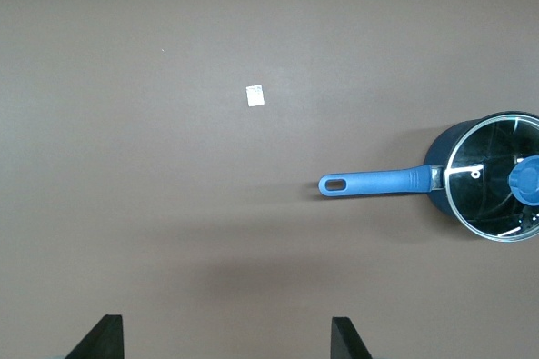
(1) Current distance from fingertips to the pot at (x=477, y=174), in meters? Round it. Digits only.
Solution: 0.45
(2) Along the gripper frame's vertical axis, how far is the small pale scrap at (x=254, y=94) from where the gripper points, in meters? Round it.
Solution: up: 0.18
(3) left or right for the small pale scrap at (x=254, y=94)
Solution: right
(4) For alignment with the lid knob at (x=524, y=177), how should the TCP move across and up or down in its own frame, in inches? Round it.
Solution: right: 13, then up: 2
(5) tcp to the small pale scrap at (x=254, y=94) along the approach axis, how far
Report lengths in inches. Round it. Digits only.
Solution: 16
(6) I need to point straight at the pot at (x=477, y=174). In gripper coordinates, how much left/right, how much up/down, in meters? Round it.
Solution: right: 0.31, then up: 0.06
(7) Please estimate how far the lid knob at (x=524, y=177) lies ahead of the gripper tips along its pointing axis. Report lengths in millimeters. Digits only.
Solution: 265
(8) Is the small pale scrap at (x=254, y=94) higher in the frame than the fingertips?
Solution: yes
